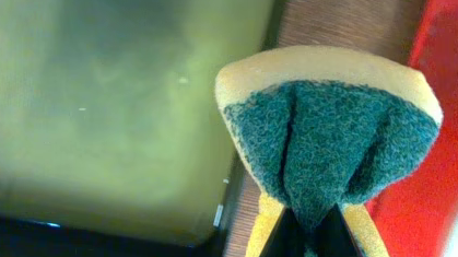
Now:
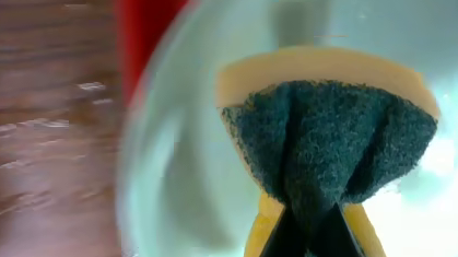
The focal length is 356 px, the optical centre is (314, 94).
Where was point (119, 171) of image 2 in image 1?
hidden
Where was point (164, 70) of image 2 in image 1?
hidden
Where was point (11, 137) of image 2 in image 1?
hidden
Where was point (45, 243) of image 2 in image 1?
hidden
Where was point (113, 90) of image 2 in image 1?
hidden
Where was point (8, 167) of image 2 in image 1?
hidden
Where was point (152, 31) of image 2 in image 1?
hidden
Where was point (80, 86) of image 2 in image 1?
hidden
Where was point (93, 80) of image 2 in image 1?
hidden
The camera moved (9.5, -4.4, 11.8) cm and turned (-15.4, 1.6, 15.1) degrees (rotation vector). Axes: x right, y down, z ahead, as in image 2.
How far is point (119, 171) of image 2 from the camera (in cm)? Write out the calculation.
In image 1: hidden, so can't triangulate
Depth ≈ 12.9 cm
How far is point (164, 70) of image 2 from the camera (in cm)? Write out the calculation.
In image 1: hidden, so can't triangulate
Depth ≈ 11.8 cm
